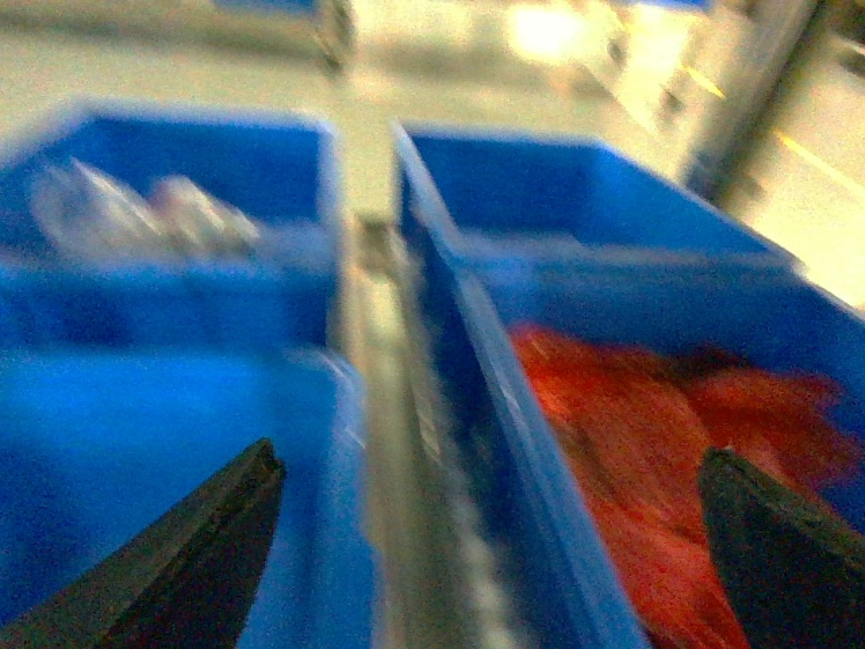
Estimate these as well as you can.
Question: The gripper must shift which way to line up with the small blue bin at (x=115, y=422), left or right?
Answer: left

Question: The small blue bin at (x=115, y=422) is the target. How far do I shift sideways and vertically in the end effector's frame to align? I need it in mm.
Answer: left by 201, then down by 130

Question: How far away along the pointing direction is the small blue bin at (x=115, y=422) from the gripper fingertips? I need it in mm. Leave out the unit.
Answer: 164

